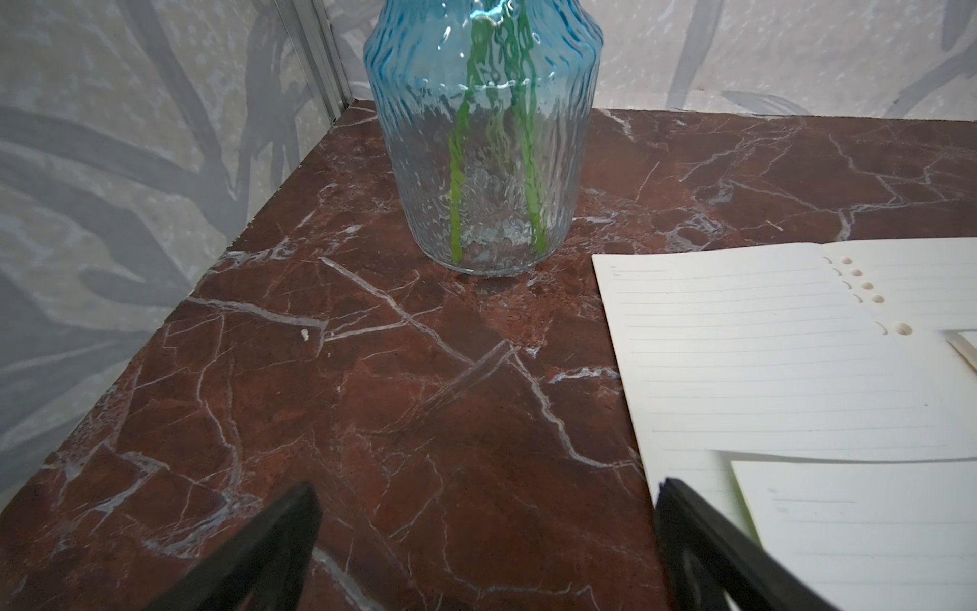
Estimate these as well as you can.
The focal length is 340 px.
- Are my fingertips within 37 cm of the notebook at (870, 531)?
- Yes
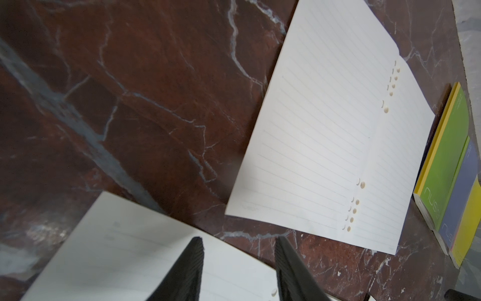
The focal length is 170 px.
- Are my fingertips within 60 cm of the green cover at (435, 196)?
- Yes
